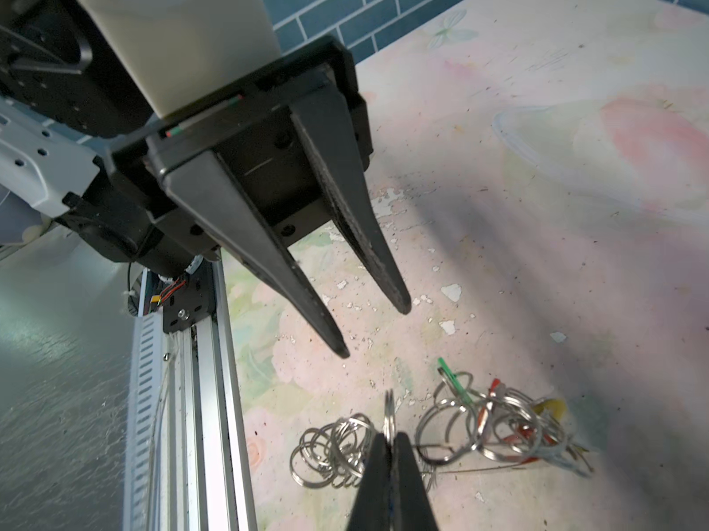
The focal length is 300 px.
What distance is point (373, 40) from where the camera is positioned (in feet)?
2.042

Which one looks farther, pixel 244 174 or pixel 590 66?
pixel 590 66

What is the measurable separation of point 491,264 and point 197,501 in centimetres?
35.7

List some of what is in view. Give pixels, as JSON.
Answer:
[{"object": "keyring", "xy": [514, 415]}]

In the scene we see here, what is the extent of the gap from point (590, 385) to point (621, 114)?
30.2 centimetres

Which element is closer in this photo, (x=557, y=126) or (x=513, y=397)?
(x=513, y=397)

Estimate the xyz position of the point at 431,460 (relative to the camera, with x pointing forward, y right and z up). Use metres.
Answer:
(0.233, 0.063, -0.149)

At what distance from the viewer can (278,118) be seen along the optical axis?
0.110 metres

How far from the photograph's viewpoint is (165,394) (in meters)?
0.365

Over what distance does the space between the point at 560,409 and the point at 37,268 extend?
83.6 cm

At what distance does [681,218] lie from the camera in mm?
247

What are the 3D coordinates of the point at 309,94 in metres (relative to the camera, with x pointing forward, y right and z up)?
(0.111, -0.015, 0.056)

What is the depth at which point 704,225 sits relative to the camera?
9.32 inches

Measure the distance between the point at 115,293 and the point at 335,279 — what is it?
0.364 m

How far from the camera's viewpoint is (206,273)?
43.1 cm

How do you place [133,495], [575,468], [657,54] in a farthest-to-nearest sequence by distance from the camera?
[657,54]
[133,495]
[575,468]

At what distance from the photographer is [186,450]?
0.324 metres

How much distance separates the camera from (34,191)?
0.971 feet
